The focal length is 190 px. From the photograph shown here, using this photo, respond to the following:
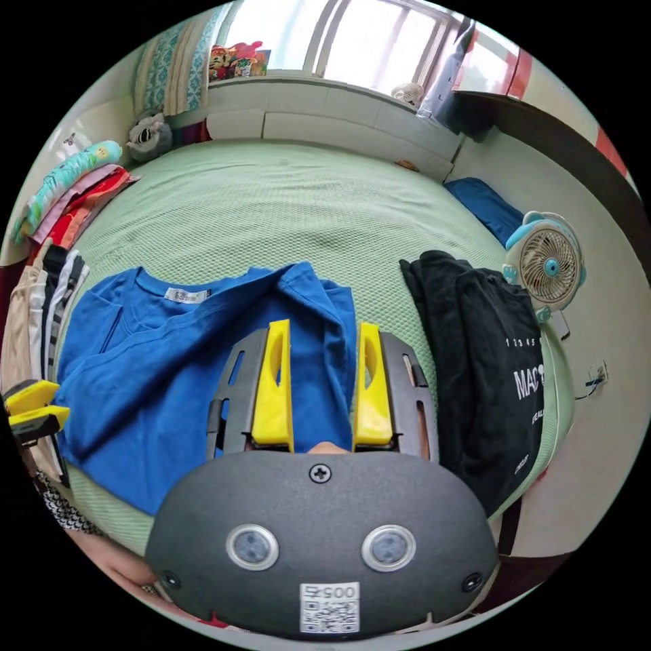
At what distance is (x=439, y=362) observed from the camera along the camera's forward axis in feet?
0.595

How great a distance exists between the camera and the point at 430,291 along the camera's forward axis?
202 mm

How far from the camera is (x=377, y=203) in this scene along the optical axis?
1.336 feet

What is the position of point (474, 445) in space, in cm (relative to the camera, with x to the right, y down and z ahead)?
(13.8, 10.8, 12.7)

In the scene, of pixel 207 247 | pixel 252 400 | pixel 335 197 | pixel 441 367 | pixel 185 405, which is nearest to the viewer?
pixel 252 400

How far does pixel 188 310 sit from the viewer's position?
0.173m

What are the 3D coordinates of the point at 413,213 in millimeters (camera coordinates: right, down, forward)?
(229, -312, 424)

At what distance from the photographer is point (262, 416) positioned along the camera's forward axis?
65 millimetres

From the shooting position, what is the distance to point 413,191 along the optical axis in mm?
553

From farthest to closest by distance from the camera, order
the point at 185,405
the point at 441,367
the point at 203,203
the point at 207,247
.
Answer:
the point at 203,203 > the point at 207,247 > the point at 441,367 > the point at 185,405

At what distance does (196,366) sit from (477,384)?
26.6 cm

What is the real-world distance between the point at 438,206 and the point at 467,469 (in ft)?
2.491

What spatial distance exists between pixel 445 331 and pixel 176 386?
270 millimetres

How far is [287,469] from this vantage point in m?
0.045

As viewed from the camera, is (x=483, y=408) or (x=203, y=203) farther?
(x=203, y=203)

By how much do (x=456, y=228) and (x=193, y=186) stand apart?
0.738 meters

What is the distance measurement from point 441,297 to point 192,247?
336 millimetres

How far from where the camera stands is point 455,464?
131 millimetres

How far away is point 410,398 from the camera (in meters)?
0.071

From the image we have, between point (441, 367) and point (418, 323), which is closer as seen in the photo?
point (441, 367)

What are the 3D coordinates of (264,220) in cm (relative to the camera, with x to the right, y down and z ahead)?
(-10.4, -17.9, 27.0)

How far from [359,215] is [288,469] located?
39.0 centimetres

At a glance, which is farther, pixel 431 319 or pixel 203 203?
pixel 203 203
